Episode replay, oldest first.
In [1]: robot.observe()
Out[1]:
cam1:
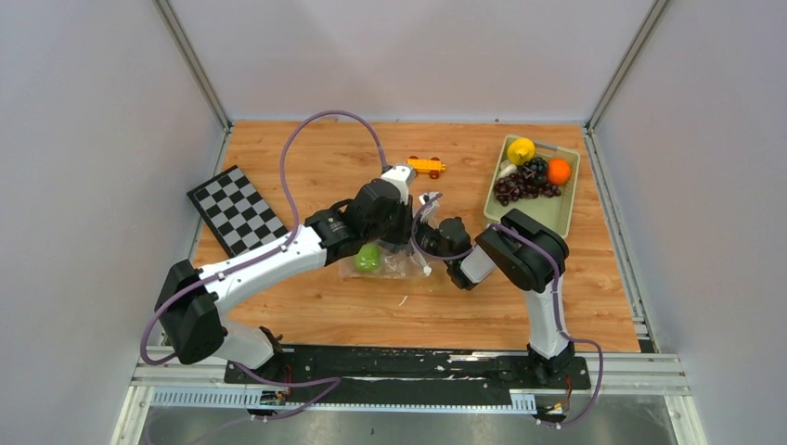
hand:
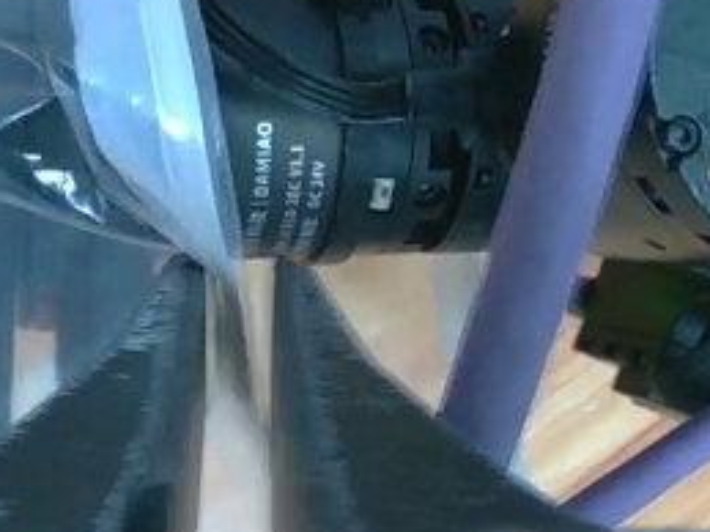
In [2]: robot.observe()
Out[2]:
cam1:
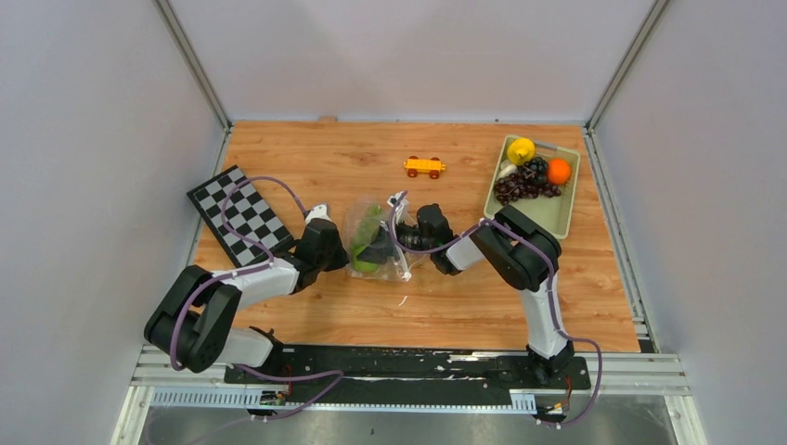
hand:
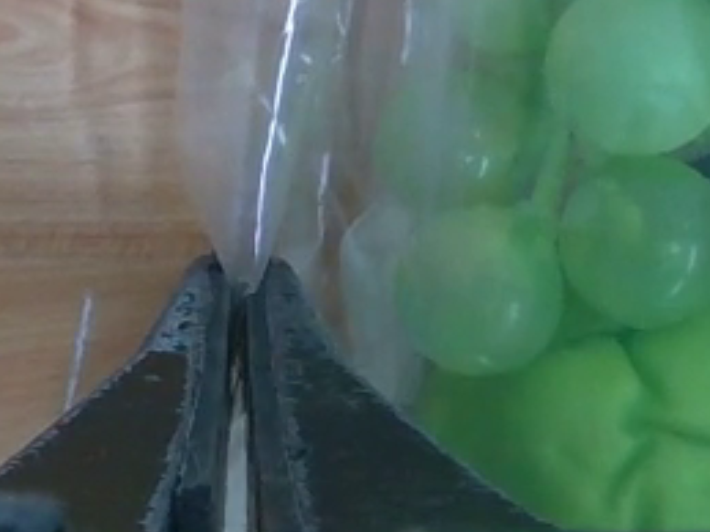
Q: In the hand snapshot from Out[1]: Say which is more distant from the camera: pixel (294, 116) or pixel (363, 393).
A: Pixel (294, 116)
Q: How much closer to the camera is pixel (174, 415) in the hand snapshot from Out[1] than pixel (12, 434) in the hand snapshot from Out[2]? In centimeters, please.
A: 5 cm
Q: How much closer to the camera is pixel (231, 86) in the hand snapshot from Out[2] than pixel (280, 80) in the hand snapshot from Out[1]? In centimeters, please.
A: 6 cm
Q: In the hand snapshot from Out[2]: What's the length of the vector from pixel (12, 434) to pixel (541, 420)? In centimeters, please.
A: 6 cm
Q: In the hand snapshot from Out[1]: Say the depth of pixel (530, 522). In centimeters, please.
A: 8 cm
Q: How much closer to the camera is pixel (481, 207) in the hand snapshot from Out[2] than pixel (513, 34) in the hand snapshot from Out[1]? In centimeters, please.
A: 7 cm
